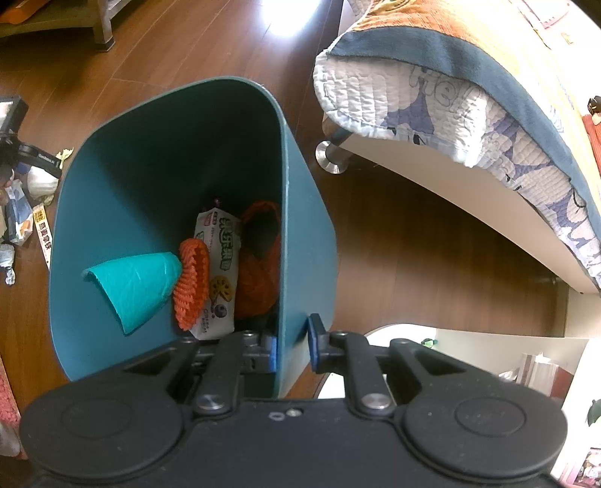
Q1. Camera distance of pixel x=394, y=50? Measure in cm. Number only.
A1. 14.9

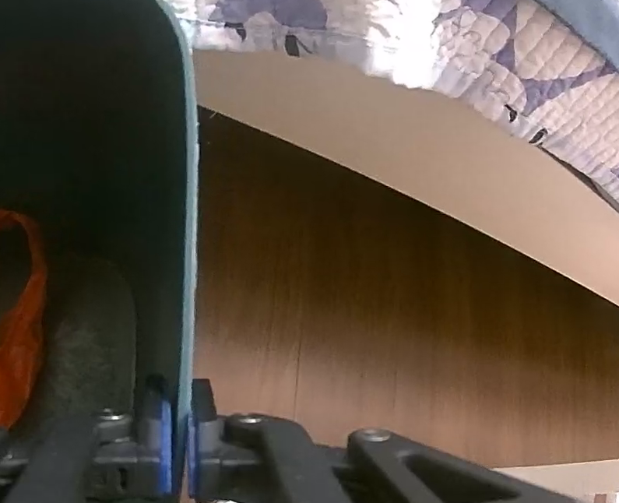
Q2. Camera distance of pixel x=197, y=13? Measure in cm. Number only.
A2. 20.8

